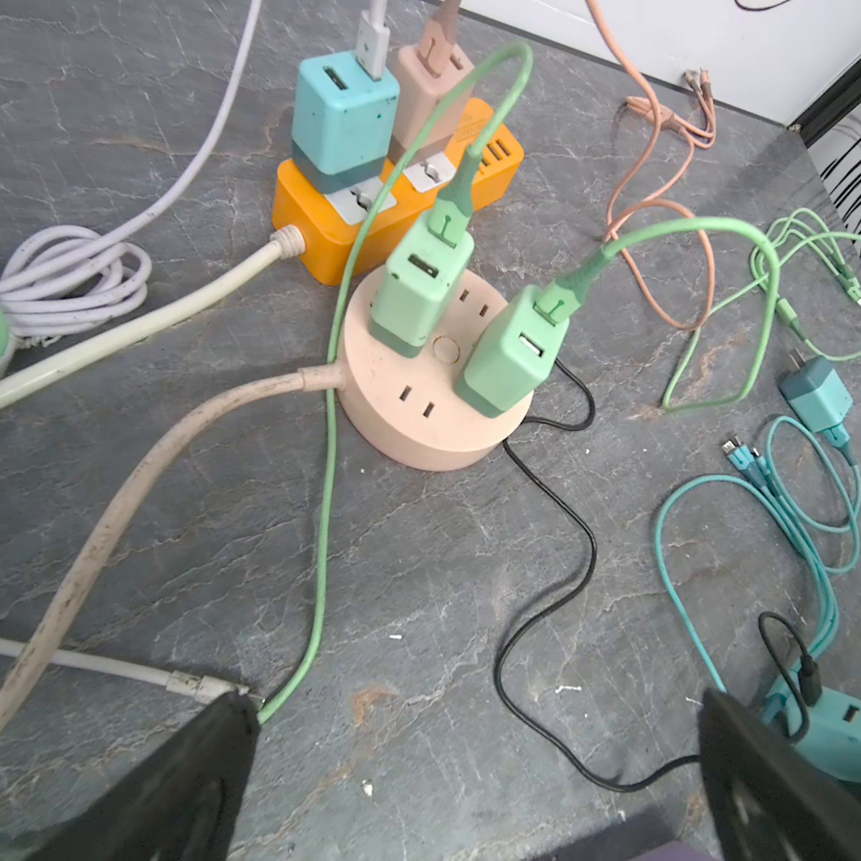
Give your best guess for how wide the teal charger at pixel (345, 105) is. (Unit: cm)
4.3 cm
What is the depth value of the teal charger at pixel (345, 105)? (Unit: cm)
19.8 cm
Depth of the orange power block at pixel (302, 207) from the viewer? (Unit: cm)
22.7 cm
